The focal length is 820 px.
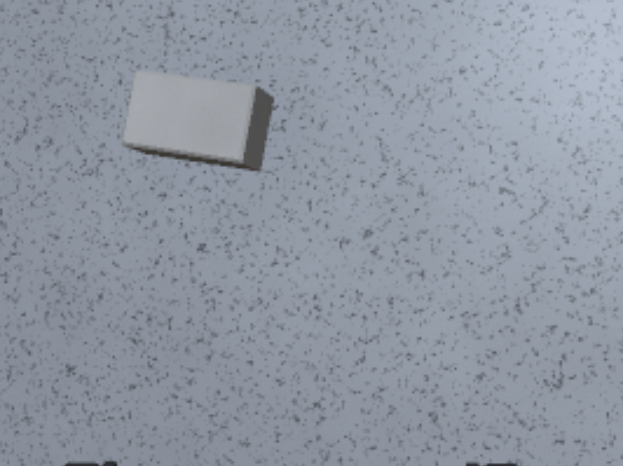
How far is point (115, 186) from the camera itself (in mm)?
323

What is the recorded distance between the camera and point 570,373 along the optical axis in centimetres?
26.7

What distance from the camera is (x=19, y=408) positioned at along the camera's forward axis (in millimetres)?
327

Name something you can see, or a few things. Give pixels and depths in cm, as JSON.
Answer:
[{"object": "block", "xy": [197, 120], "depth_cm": 29.2}]

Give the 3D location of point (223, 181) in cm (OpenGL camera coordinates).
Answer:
(-3.2, 1.9, -30.9)

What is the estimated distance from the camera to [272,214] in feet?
0.993

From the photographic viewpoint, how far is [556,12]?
0.915 ft

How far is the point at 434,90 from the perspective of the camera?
0.289 meters

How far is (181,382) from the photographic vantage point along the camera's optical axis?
12.10 inches

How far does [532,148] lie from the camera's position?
0.277 m
